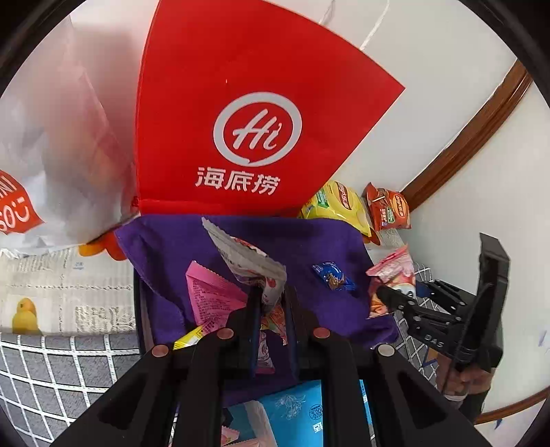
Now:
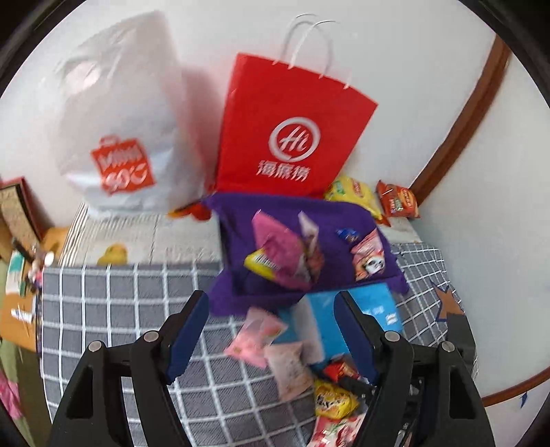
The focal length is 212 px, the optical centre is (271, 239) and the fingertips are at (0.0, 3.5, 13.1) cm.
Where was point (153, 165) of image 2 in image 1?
[31, 198]
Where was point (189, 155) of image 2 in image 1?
[84, 168]
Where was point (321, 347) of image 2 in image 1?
out of view
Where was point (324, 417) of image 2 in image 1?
out of view
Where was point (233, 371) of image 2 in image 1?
out of view
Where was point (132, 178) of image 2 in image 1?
[17, 216]
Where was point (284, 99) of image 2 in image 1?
[236, 61]
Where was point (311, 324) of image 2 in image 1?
[269, 439]
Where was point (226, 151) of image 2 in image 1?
[142, 154]
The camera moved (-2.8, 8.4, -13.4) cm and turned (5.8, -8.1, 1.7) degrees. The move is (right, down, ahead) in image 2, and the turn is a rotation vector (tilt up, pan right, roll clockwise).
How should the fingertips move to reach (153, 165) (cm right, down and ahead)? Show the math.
Match in image 1: (31, 198)
Lens distortion: noticeable, but triangulation still works here
With the camera's turn undone = (31, 198) rotated by (-5.8, 8.1, -1.7) degrees = (92, 229)
Parallax in y = 229 - 165 = 64 px
Pixels from centre = 229 - 239 = -10 px
Depth = (focal length · move down - pixels from centre · move ahead) / parallax = (212 · 8.4 - (-10) · (-13.4)) / 64 = (1780.8 - 134) / 64 = 1646.8 / 64 = 25.7 cm
Right of the camera ≈ -16.9 cm
Down from the camera ≈ -10.6 cm
Offset = (right, down, depth) - fingertips = (-16.9, -10.6, 25.7) - (0.0, 3.5, 13.1) = (-16.9, -14.1, 12.6) cm
Between the fingers? no
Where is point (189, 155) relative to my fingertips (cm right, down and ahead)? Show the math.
Match in image 1: (84, 168)
Lens distortion: too large to triangulate
Depth ≈ 28.6 cm
Right of the camera ≈ -12.4 cm
Down from the camera ≈ -12.7 cm
Offset = (right, down, depth) - fingertips = (-12.4, -12.7, 28.6) - (0.0, 3.5, 13.1) = (-12.4, -16.2, 15.5) cm
Between the fingers? no
